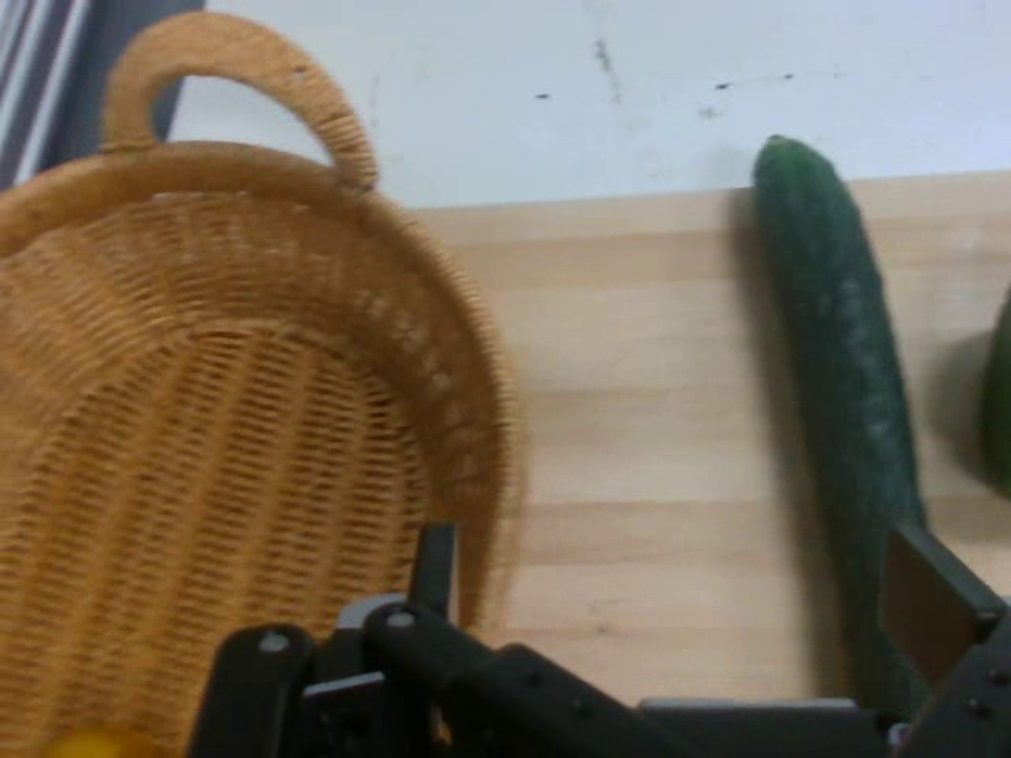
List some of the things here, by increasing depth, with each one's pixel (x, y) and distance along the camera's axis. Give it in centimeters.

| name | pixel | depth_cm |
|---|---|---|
| dark green vegetable | [826, 283] | 34.6 |
| brown wicker basket | [239, 386] | 40.5 |

